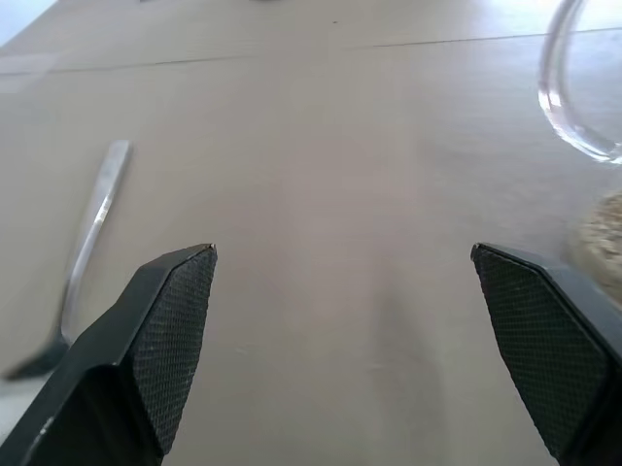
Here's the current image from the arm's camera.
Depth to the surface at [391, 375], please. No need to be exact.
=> Maybe 13 centimeters.
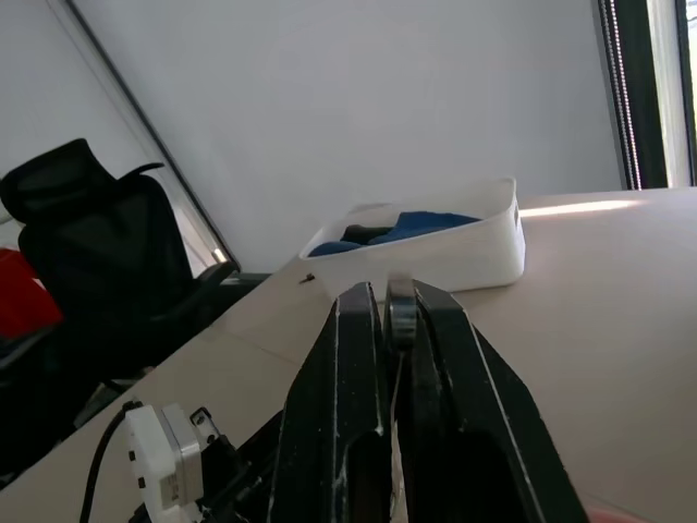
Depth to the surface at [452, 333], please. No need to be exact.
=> Maybe 7 centimeters.
